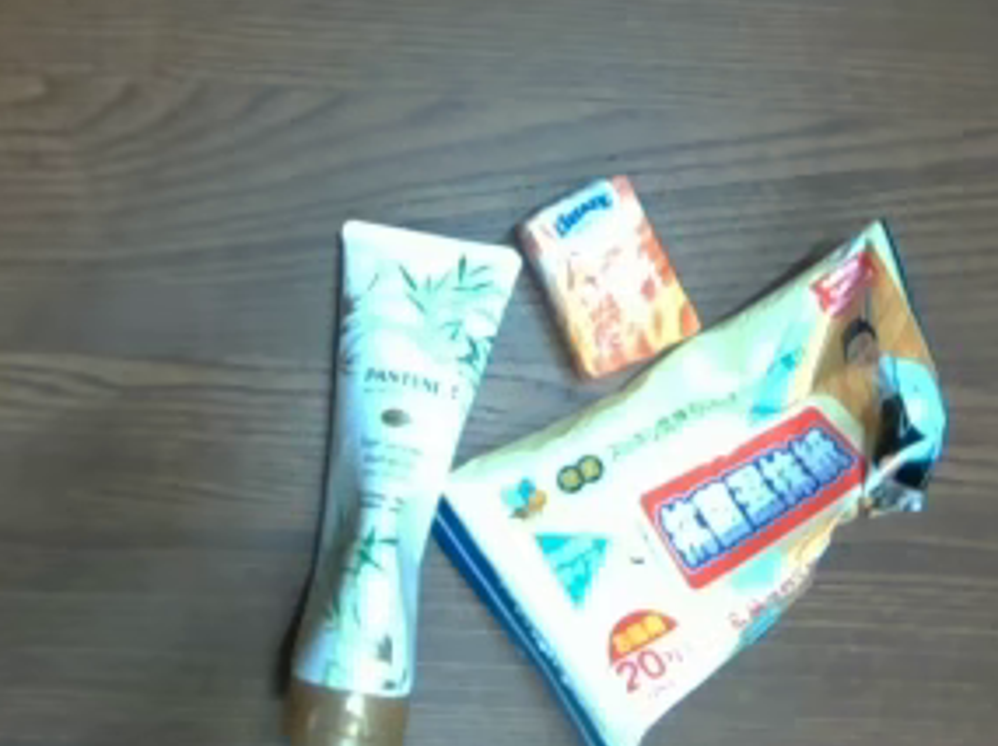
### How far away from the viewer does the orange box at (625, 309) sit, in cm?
48.2 centimeters

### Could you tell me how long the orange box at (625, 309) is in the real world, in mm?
76 millimeters

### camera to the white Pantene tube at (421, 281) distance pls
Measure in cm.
48.1 centimeters

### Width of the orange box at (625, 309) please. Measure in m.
0.053 meters

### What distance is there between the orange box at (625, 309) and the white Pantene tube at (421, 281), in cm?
8.7 centimeters

